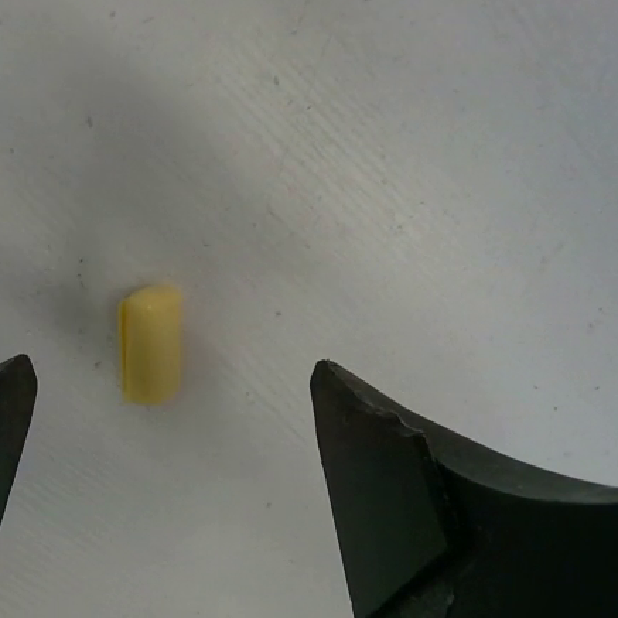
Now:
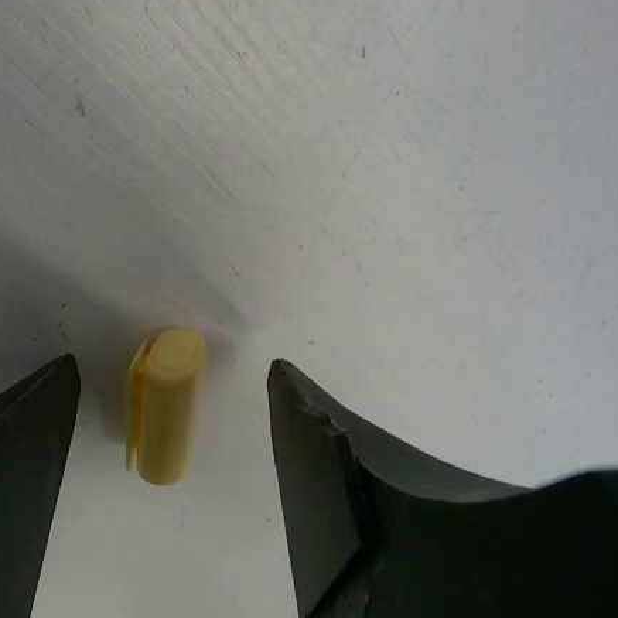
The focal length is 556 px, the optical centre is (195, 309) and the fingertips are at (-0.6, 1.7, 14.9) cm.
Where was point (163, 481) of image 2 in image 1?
[147, 401]
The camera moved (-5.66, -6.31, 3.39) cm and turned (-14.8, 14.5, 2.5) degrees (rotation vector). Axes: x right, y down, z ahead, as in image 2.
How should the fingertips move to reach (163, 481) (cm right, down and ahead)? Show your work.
In image 1: (147, 401)
Lens distortion: small
Corrected for the turn = (147, 401) rotated by (14.8, -14.5, -2.5) degrees = (0, 262)
Disparity in y = 262 − 481 = -219 px
Pixels from centre = 262 − 309 = -47 px
Depth = (focal length × move down − pixels from centre × move ahead) ÷ disparity = (556 × (-6.31) − (-47) × 3.39) ÷ (-219) = (-3508.36 − (-159.33)) ÷ (-219) = -3349.03 ÷ (-219) = 15.3 cm
Right of the camera = (x − centre x) × depth ÷ focal length = (163 − 195) × 15.3 ÷ 556 = -0.9 cm
Down from the camera = (y − centre y) × depth ÷ focal length = (481 − 309) × 15.3 ÷ 556 = 4.7 cm
From the fingertips = (right, down, depth) − fingertips = (-0.9, 4.7, 15.3) − (-0.6, 1.7, 14.9) = (-0.3, 3.0, 0.4) cm
Between the fingers? no
